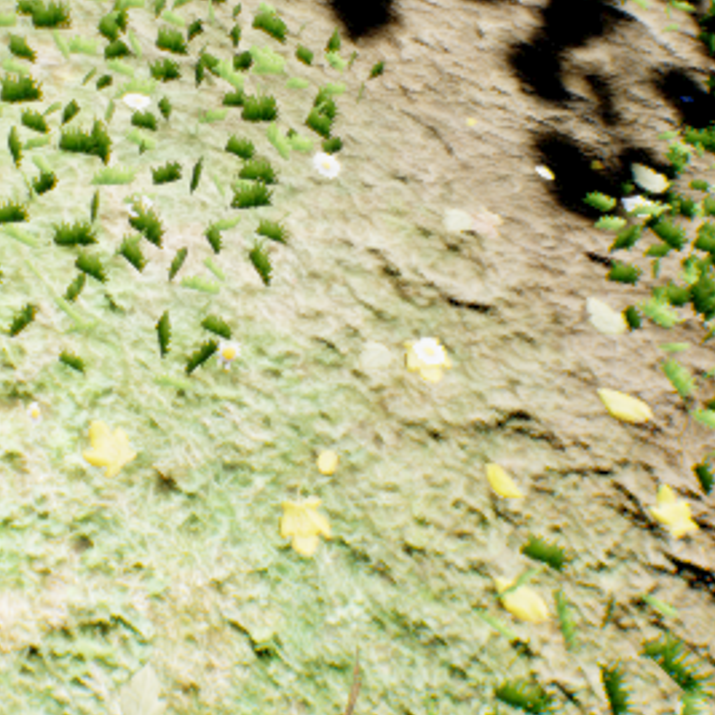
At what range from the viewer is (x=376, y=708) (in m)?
1.68

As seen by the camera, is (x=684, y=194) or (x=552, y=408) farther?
(x=684, y=194)

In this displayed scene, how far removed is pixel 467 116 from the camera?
281 centimetres

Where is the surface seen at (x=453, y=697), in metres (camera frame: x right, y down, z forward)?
(0.15, 0.57, 1.74)

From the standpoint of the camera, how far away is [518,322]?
2.27 metres

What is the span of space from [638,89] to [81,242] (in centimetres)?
227

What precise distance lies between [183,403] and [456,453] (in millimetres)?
603

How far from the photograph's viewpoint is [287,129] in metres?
2.43

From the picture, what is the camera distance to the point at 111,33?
2355mm

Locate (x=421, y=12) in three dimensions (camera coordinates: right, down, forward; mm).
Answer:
(249, -1319, 3161)

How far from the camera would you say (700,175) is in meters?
3.02

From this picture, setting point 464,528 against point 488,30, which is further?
point 488,30

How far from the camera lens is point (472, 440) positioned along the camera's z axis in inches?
80.5

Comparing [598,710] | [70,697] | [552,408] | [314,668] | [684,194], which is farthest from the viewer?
[684,194]

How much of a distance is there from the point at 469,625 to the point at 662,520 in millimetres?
522

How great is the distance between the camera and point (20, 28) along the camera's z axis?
231 cm

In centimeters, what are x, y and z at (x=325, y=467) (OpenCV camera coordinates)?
(-8, 21, 188)

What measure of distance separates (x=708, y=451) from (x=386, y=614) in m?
0.92

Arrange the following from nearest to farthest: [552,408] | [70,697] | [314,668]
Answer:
[70,697]
[314,668]
[552,408]

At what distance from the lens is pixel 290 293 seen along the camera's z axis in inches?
82.7

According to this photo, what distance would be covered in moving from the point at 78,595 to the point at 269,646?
0.35m

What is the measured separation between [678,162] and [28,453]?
2.29m

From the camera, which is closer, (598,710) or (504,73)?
(598,710)
